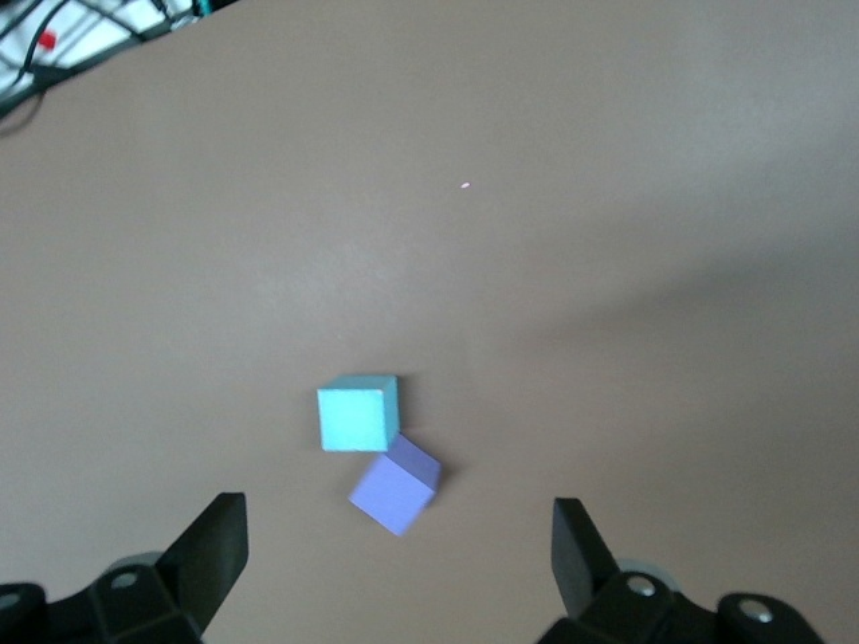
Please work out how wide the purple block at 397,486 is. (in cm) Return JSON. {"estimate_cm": 6.4}
